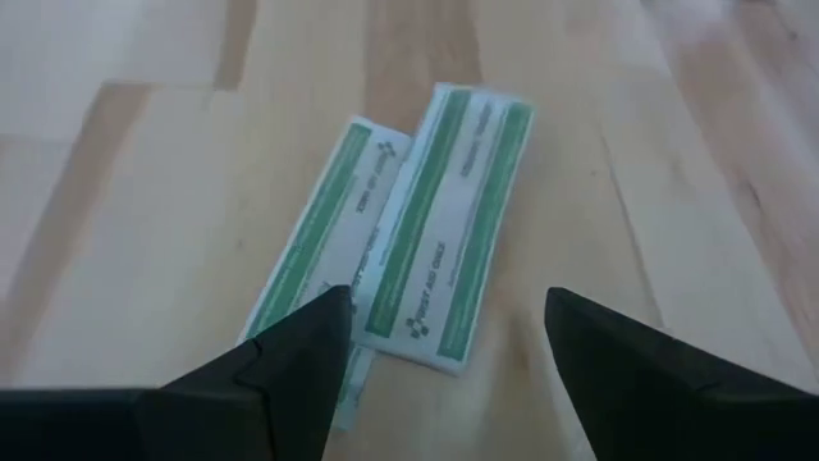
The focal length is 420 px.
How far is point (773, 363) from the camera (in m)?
0.12
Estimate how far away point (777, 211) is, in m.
0.15
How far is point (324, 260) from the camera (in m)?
0.12
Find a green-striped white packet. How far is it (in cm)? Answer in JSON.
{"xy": [422, 277], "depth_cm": 11.9}
